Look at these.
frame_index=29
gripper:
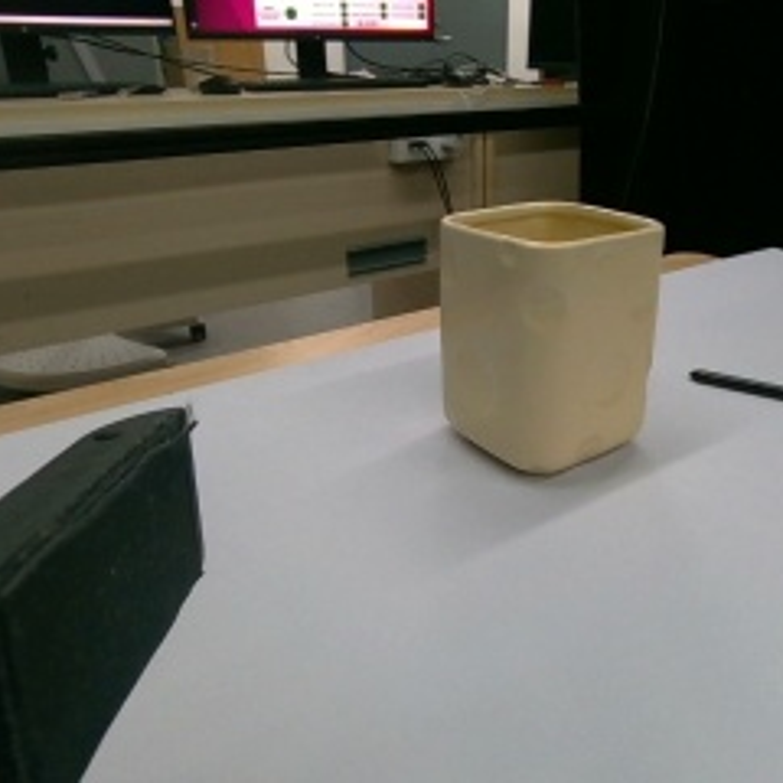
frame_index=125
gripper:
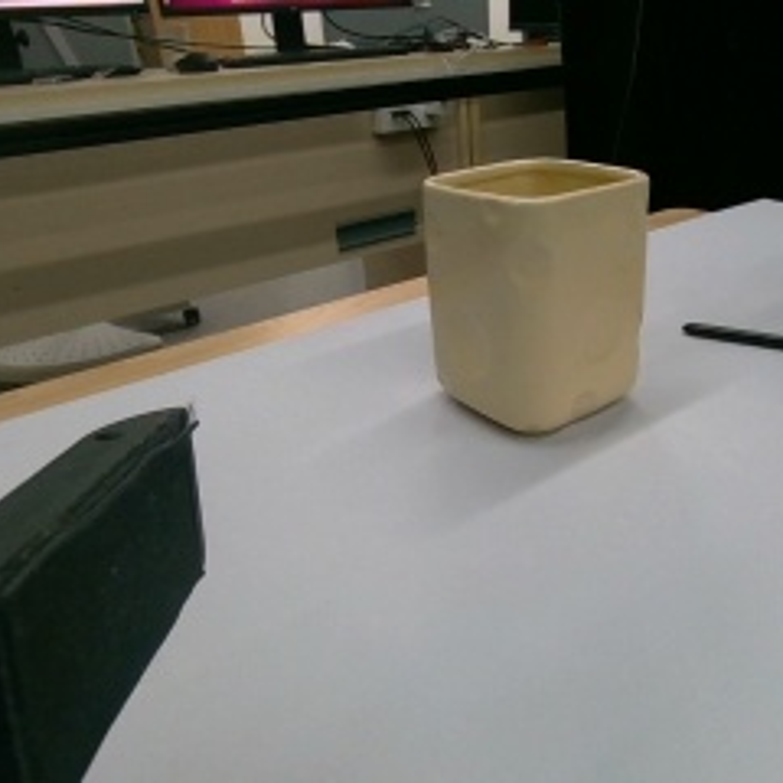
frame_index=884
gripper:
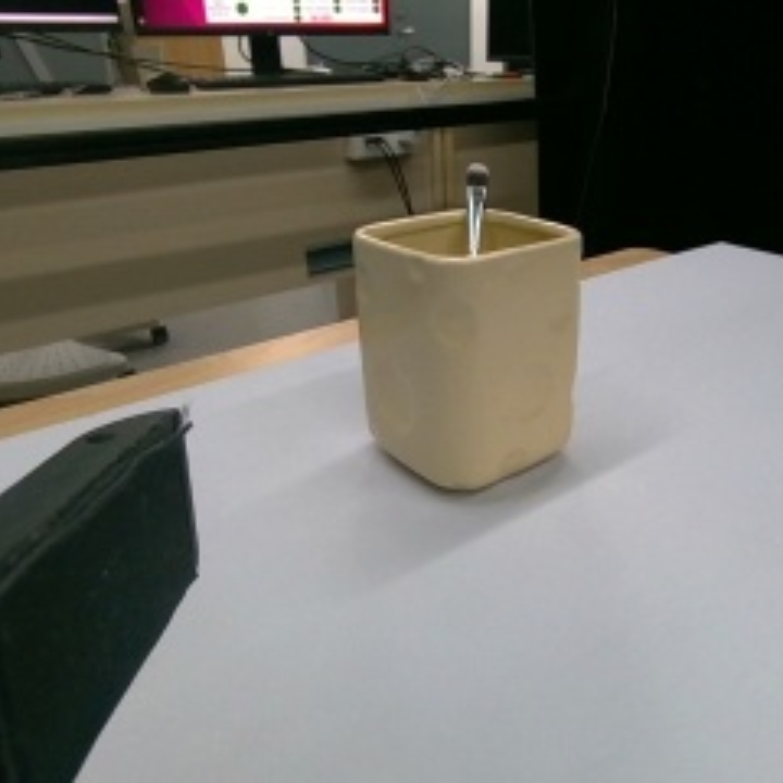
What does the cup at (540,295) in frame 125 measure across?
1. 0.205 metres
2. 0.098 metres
2.
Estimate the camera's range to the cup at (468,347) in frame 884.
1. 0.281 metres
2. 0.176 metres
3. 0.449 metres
1.
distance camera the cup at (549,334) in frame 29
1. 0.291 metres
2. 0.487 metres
1.
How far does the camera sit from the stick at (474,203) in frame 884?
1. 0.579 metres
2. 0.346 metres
2.
